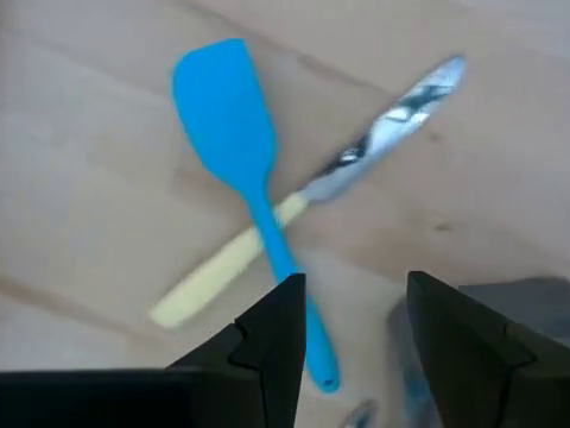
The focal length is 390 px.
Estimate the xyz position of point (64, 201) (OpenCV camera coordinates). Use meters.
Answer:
(-0.121, -0.007, 0.222)

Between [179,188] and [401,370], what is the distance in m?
0.176

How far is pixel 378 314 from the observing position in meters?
0.231

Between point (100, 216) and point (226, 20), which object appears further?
point (100, 216)

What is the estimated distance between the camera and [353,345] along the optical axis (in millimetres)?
237

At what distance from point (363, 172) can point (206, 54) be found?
0.098 metres

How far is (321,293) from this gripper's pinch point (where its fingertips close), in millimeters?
124

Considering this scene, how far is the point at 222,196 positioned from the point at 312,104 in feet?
0.230

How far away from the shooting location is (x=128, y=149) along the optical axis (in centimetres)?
21.3

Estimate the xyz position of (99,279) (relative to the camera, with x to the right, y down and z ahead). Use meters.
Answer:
(-0.108, 0.039, 0.234)

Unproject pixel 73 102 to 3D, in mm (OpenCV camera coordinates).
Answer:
(-109, -57, 208)

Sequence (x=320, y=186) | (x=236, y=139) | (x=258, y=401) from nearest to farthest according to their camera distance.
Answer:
(x=258, y=401) < (x=236, y=139) < (x=320, y=186)

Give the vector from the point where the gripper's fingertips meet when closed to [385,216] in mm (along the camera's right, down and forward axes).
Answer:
(37, -19, 106)

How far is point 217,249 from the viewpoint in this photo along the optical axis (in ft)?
0.737

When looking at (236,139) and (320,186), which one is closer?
(236,139)

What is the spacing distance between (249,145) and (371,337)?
13.8cm

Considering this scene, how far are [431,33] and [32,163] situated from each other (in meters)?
0.220

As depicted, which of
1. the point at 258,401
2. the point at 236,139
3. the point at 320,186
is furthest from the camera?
the point at 320,186

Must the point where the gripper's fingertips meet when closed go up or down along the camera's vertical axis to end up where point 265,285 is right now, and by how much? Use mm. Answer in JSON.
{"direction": "down", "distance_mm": 22}

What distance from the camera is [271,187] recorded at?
0.701ft

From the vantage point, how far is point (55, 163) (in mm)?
217

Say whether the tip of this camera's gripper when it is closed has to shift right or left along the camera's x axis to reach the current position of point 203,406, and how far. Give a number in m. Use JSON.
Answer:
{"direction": "left", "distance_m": 0.028}

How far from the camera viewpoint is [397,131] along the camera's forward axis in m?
0.201

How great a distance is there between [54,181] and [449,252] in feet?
0.738

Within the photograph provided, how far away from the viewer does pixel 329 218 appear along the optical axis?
0.216 meters

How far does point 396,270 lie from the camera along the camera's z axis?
0.223m

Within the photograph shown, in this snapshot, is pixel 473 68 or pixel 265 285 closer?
pixel 473 68
